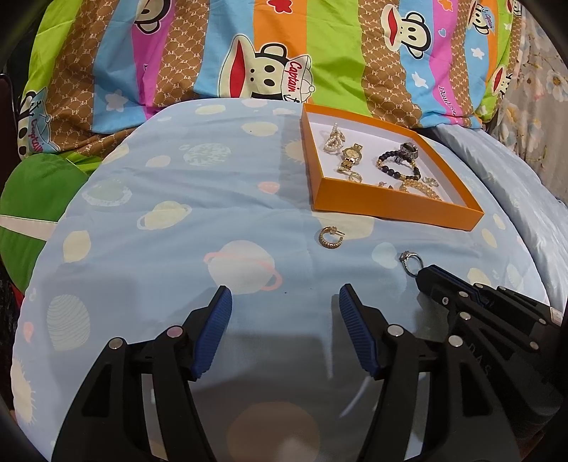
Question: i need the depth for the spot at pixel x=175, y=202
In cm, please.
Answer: Approximately 16.7 cm.

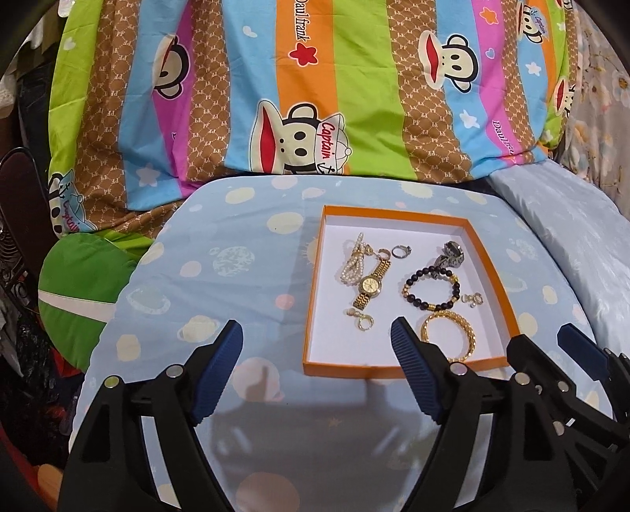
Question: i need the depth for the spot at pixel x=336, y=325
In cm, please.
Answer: Approximately 22.1 cm.

